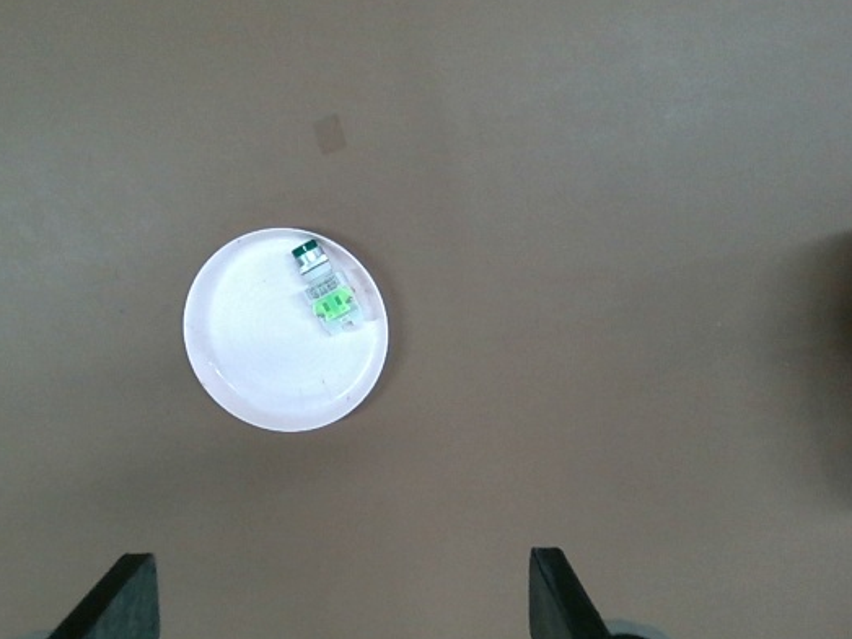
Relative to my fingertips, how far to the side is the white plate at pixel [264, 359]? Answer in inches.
Just about 4.1 in to the left.
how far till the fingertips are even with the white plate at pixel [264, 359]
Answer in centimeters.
41.9 cm more.
